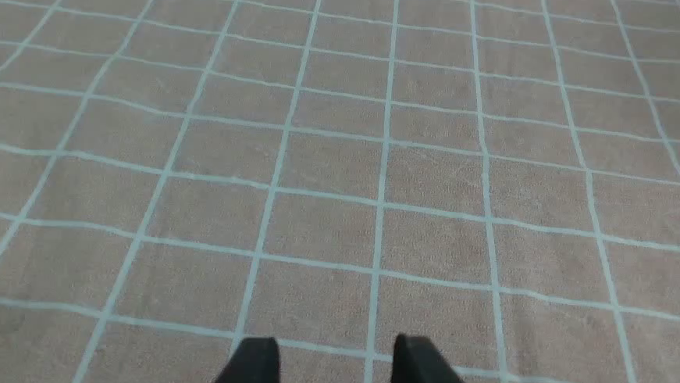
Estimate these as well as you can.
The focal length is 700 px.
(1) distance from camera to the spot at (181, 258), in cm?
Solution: 27 cm
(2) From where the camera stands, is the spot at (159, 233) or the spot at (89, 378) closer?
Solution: The spot at (89, 378)
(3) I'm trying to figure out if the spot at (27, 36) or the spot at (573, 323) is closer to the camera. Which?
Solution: The spot at (573, 323)
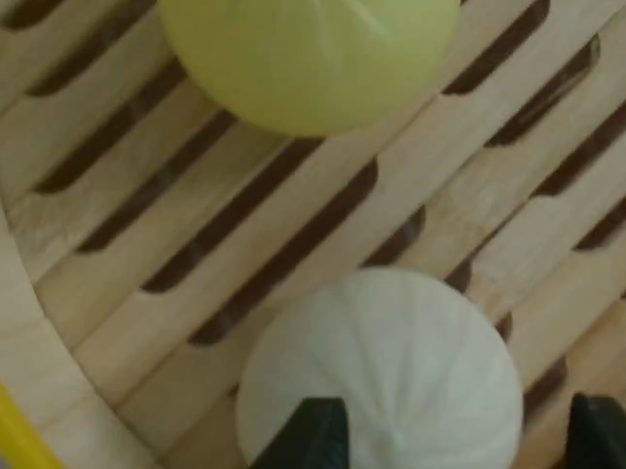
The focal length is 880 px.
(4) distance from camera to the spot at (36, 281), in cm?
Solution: 17 cm
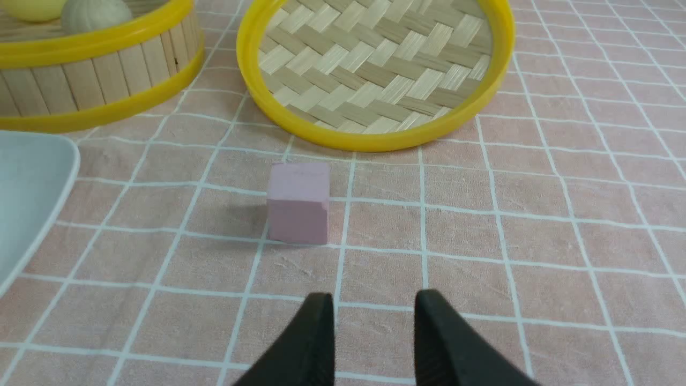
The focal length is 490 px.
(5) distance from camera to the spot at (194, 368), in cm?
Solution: 23 cm
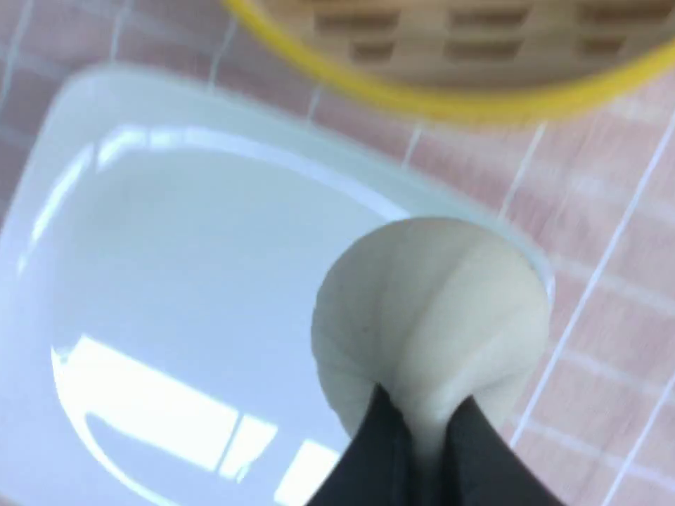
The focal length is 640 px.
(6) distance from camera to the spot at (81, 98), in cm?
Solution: 31 cm
